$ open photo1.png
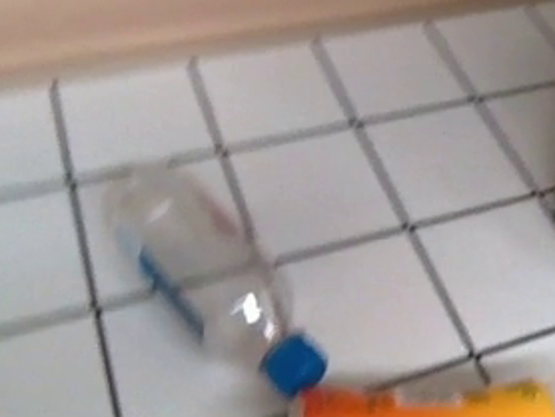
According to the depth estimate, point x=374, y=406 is 376 millimetres from the camera.
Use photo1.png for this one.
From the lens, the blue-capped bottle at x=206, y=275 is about 449 millimetres away.
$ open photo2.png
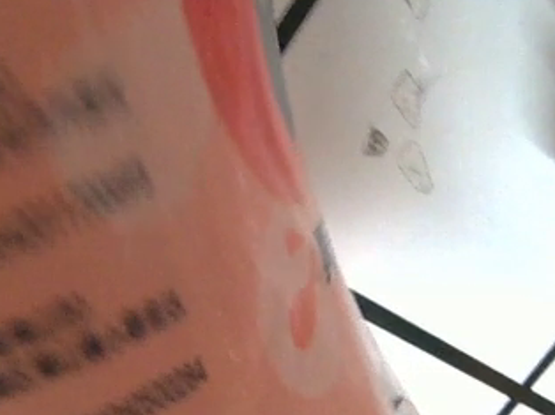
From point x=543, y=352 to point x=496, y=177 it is 49 millimetres.
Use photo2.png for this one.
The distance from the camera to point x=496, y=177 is 142 millimetres.
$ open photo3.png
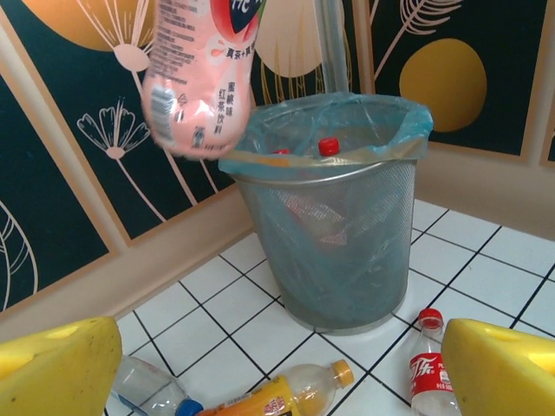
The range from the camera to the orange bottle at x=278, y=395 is 394 millimetres.
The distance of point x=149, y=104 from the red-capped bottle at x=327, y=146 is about 333 millimetres.
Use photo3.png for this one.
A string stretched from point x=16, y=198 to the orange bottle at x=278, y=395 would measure 481 millimetres.
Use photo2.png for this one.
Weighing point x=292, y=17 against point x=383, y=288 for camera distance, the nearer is point x=292, y=17.
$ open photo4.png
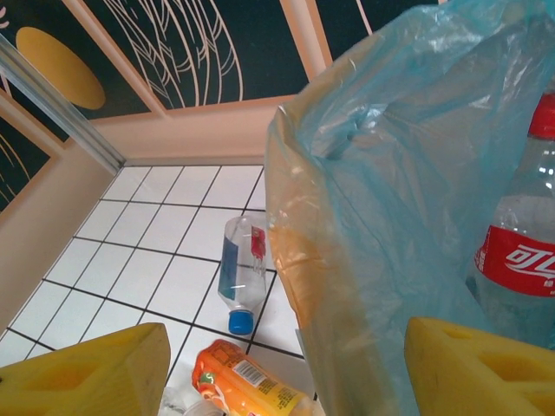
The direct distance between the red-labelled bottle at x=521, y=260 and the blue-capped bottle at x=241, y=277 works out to 301 millimetres.
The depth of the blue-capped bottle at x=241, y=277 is 436 millimetres.
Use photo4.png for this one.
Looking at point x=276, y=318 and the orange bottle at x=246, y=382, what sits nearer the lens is the orange bottle at x=246, y=382.
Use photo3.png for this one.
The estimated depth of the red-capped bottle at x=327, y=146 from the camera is 507 millimetres.
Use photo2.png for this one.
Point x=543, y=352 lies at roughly 167 millimetres from the camera.
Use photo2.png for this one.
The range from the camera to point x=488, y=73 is 132 millimetres.
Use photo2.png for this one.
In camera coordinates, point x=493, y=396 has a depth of 167 millimetres.
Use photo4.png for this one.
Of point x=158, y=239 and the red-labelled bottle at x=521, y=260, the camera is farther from point x=158, y=239.
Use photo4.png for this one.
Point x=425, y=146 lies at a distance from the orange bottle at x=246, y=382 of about 285 millimetres.
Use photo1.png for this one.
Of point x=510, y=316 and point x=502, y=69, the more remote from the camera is point x=502, y=69.
